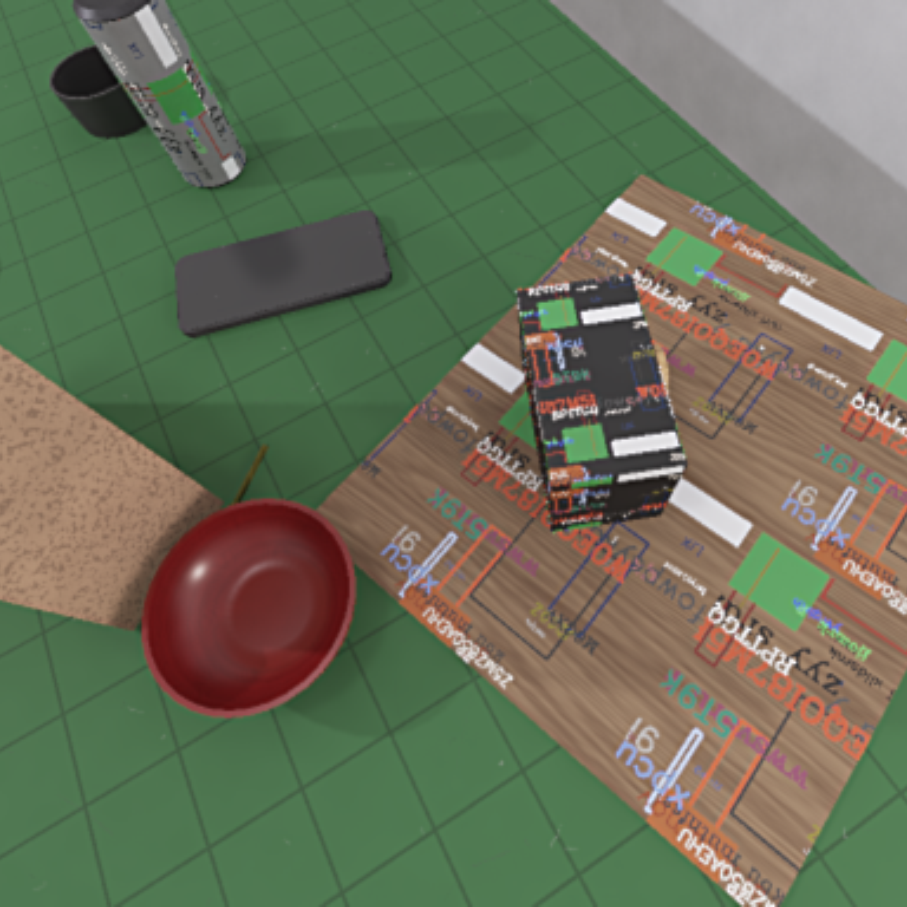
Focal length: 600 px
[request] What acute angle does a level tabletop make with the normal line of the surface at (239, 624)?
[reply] 90 degrees
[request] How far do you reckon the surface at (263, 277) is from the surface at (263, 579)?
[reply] 223 millimetres
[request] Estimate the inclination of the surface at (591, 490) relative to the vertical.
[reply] 1 degree
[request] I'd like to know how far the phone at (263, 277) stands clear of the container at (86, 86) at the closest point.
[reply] 172 millimetres
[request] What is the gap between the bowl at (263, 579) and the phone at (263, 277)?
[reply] 156 millimetres
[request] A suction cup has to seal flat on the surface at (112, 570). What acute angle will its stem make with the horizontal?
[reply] 0 degrees
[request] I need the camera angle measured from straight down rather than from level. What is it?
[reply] 26 degrees
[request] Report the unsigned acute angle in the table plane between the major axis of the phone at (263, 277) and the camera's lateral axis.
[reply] 14 degrees
